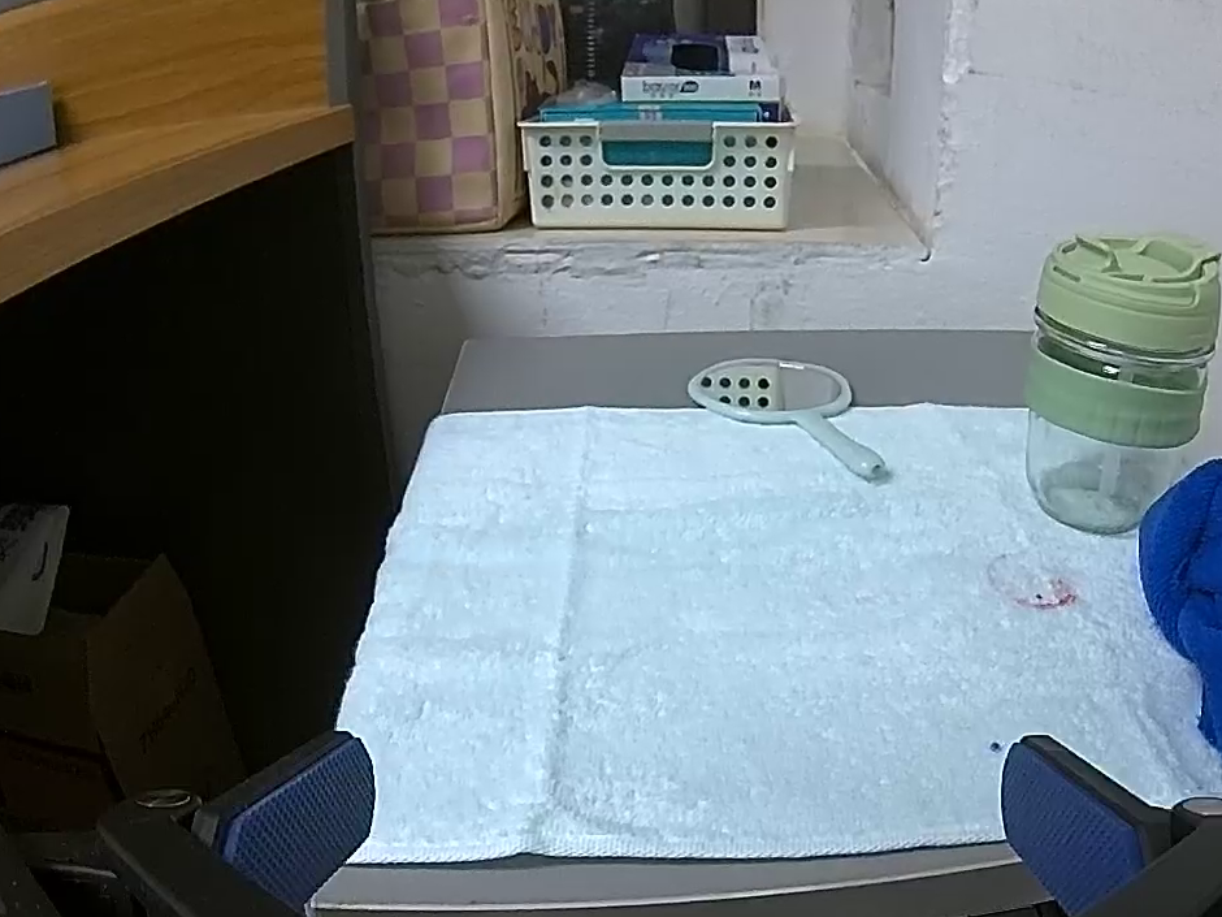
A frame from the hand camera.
The longest side of the perforated white basket is approximately 196mm.
Of the perforated white basket and the pale towel, the lower depth value goes to the pale towel.
The checked pink tote bag appears at a camera distance of 647mm.
